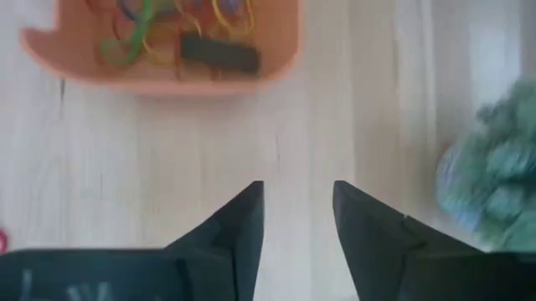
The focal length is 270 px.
How far left or right should I steer the arm to line up with the orange bin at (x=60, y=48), in cm? No need to be exact. Spell it out.
Answer: twelve centimetres to the left
Still short of the orange bin after the jaws advance 10 centimetres straight ahead? Write 1 for yes and 0 for no.
Answer: 0
gripper cam: up or down to line up with the orange bin?
Answer: up
